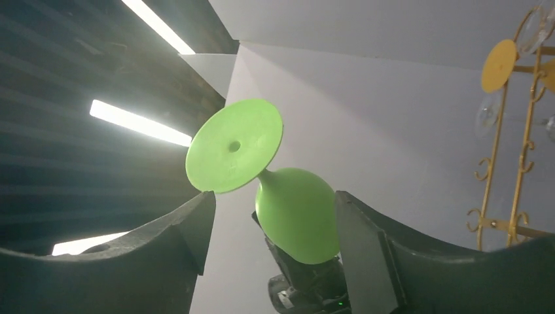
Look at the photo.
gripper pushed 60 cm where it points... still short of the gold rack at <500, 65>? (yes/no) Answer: No
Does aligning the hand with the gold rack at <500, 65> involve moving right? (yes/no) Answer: Yes
